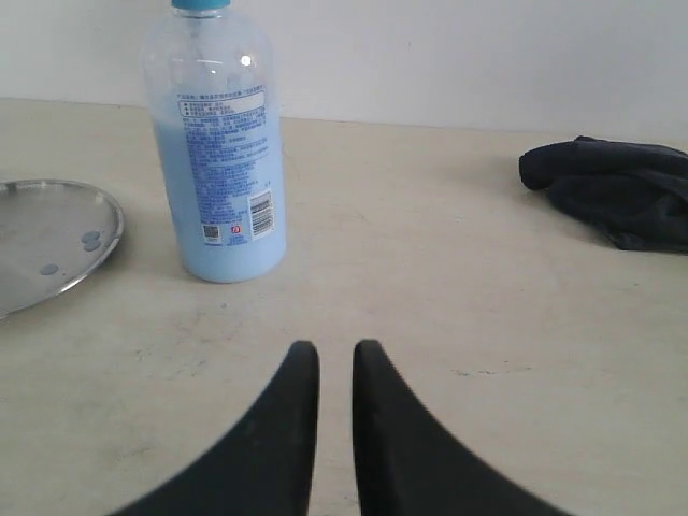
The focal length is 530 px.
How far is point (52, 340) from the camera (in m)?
0.364
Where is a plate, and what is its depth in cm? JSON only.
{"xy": [43, 230], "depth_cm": 47.0}
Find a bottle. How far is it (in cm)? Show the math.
Position in the image: (220, 161)
Endpoints: (157, 147), (280, 131)
Size in the image = √((280 - 157)² + (147 - 131)²) = 124 px
Actual size ≈ 8.3 cm
Distance from the camera = focal length × actual size / size in the image = 530 × 8.3 / 124 = 35.5 cm
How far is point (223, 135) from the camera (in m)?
0.341
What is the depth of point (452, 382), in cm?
33.6
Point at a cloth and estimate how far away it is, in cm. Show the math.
Position in the image: (618, 188)
Endpoints: (599, 234), (610, 141)
Size in the image = √((610 - 599)² + (234 - 141)²) = 94 px
Actual size ≈ 8.4 cm
Distance from the camera = focal length × actual size / size in the image = 530 × 8.4 / 94 = 47.4 cm
